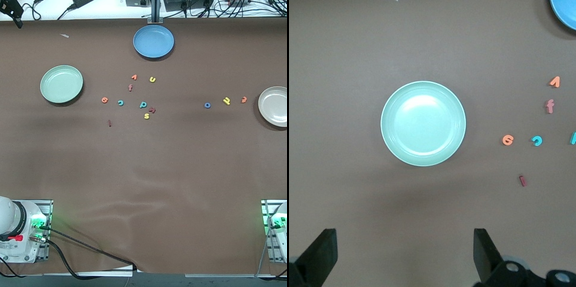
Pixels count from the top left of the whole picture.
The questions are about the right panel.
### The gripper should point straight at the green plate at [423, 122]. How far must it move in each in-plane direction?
1.7cm to the right, 8.3cm up

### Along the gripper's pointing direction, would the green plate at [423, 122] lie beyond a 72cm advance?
no

